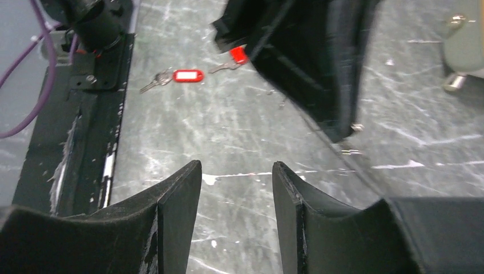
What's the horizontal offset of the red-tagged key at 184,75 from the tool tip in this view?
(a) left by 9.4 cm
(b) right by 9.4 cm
(a) left by 9.4 cm
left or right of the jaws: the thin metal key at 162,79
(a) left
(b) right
(a) left
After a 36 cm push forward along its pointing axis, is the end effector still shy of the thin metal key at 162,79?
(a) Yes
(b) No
(b) No
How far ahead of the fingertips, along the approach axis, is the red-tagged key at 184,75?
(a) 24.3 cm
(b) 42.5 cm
(a) 24.3 cm
